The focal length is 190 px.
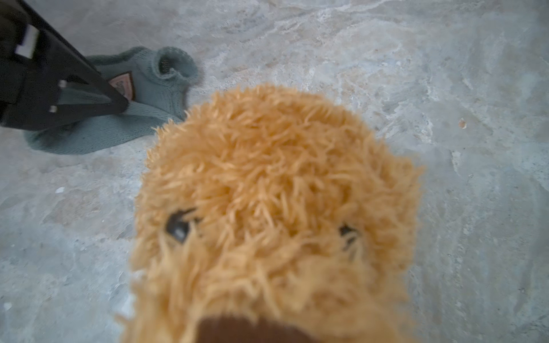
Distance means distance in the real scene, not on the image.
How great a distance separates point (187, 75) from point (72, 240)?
20.9 centimetres

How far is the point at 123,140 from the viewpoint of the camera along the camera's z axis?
22.6cm

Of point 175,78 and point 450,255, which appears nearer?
point 450,255

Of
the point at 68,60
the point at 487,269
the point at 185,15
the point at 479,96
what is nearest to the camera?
the point at 68,60

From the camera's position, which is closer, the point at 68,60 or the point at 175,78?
the point at 68,60

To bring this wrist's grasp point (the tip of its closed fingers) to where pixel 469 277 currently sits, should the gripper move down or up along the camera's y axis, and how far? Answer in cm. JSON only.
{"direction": "down", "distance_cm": 2.4}

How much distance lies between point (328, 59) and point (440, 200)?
19.0cm

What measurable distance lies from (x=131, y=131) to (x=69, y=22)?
0.234 meters

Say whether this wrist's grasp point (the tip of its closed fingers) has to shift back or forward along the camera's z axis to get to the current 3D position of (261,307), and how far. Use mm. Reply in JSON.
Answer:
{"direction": "back", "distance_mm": 44}

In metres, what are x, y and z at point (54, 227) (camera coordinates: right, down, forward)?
(-0.225, 0.042, 0.207)

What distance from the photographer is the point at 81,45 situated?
0.911ft

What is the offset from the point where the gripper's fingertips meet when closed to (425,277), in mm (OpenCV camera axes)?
(142, 25, 74)

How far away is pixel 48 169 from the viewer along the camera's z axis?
0.227 meters

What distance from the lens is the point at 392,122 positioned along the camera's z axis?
8.27 inches

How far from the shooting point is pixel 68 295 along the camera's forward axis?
0.187 meters

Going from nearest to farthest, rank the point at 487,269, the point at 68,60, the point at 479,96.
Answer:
the point at 68,60 < the point at 487,269 < the point at 479,96

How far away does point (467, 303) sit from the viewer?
0.530 ft

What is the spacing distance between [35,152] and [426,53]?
19.04 inches

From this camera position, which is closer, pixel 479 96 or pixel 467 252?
pixel 467 252

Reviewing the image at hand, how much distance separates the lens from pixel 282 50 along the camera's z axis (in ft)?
0.814

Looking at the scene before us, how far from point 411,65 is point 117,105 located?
1.080 feet

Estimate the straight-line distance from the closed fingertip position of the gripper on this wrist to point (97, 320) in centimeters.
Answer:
18.9

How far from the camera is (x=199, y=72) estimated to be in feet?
0.815

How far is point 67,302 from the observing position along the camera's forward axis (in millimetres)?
185

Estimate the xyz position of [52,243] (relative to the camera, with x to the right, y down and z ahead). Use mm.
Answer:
(-222, 57, 202)

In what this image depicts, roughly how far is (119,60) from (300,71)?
0.210 metres

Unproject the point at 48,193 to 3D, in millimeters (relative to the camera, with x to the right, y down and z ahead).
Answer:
(-244, 8, 218)
